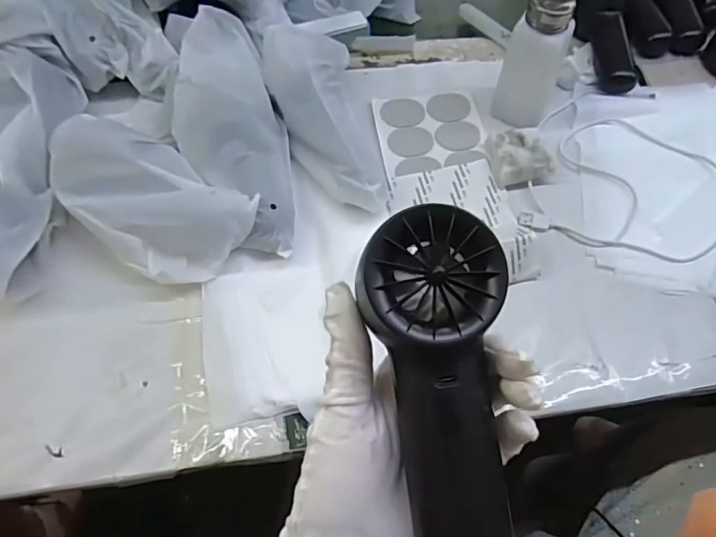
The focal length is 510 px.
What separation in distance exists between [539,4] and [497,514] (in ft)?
1.458

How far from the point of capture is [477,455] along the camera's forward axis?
204mm

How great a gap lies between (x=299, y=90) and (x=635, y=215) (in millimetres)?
339

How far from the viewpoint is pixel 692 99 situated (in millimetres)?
544

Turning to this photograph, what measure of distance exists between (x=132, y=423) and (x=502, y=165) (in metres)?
0.387

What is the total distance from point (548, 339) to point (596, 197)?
0.166 metres

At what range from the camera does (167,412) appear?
15.98 inches

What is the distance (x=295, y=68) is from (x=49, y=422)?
1.140 feet

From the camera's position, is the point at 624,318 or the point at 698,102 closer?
the point at 624,318

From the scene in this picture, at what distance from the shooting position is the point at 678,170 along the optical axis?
496mm

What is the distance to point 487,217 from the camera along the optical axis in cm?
47.5

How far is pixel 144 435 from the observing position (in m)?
0.398

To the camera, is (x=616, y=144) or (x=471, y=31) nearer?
(x=616, y=144)

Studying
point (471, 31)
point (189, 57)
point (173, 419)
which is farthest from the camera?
point (471, 31)

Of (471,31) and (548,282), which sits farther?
(471,31)

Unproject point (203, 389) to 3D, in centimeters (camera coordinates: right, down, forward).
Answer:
(-11.7, 9.5, 41.3)

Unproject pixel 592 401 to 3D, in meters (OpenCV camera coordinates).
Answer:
(0.190, 0.107, 0.385)

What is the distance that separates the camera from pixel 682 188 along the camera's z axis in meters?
0.482

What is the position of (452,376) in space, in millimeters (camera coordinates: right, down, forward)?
(39, 44, 202)

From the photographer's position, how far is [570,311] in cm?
42.4

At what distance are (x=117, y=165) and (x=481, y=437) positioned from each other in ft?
1.189

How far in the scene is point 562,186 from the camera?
1.611 feet

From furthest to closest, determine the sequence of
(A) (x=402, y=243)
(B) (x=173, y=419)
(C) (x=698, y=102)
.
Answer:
(C) (x=698, y=102) > (B) (x=173, y=419) > (A) (x=402, y=243)
